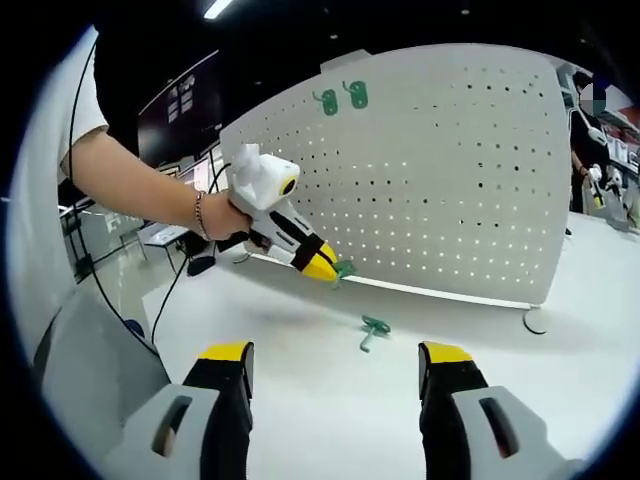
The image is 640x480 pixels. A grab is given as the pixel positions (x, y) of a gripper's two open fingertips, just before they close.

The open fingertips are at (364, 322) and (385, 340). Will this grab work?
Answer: No

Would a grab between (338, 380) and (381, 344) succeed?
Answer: No

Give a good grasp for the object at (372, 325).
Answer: [[373, 311], [376, 352]]

